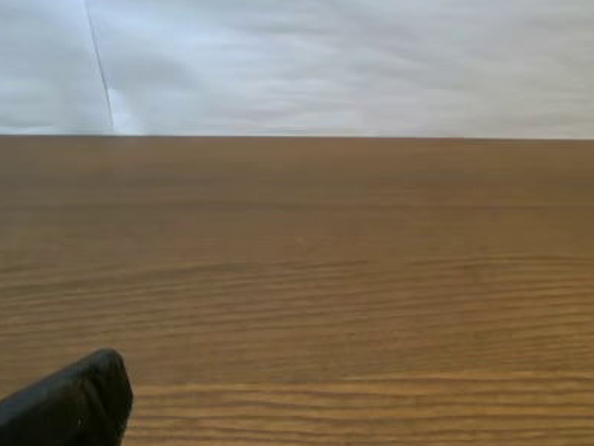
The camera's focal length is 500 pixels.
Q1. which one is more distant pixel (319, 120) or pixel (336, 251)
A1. pixel (319, 120)

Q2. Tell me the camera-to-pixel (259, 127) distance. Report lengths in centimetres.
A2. roughly 62.3cm

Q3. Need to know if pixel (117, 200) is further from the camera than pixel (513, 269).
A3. yes

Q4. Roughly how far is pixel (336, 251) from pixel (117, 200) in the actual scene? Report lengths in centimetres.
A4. roughly 22.6cm

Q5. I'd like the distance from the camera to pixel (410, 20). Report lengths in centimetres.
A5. roughly 54.3cm

